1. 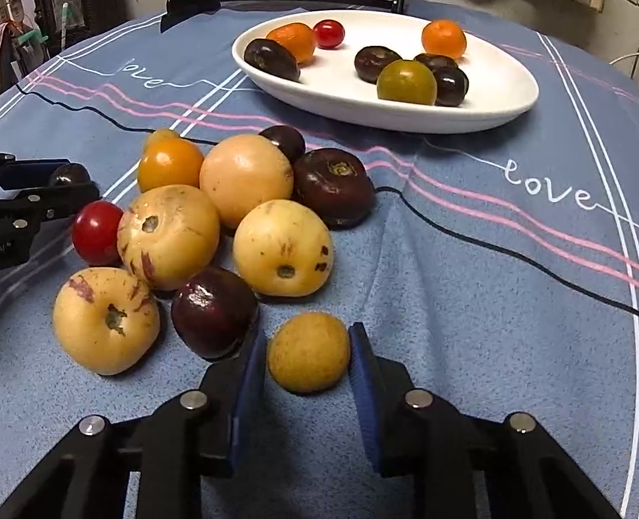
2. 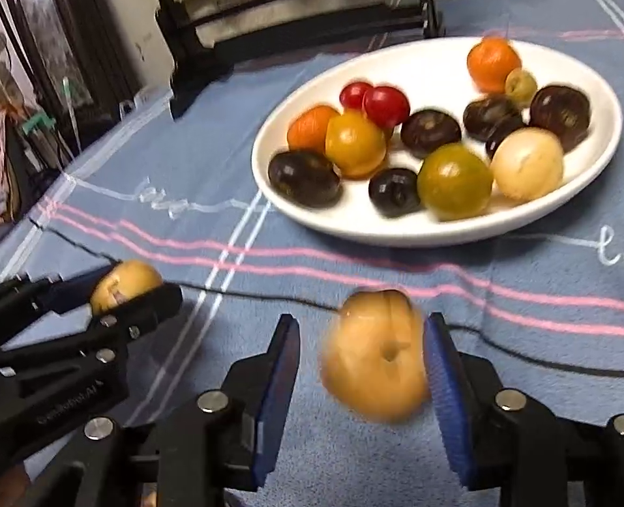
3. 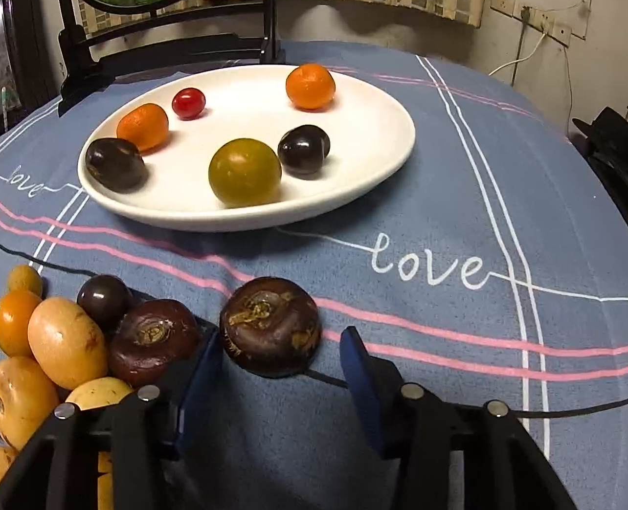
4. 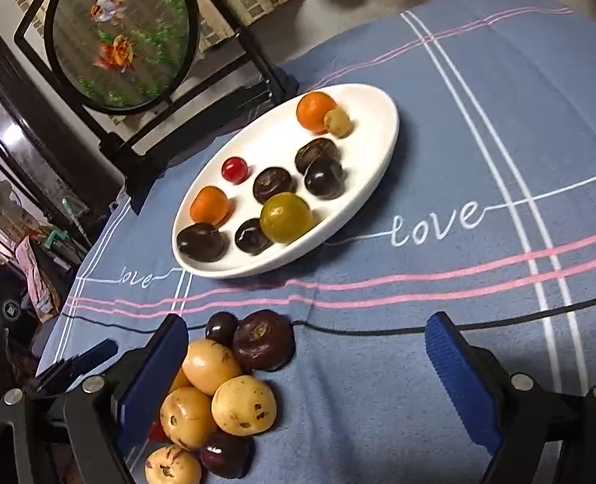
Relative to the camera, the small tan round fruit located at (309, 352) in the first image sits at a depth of 103 mm.
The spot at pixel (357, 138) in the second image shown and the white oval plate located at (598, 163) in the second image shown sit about 142 mm from each other.
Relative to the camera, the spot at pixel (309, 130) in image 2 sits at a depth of 266 mm.
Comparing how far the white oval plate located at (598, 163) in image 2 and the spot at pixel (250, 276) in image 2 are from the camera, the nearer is the white oval plate located at (598, 163) in image 2.
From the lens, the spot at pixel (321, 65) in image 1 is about 270 mm away.
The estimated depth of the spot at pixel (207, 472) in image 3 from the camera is 85 mm.
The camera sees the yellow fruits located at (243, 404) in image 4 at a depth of 163 mm.
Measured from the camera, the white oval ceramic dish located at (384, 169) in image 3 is 149 mm away.
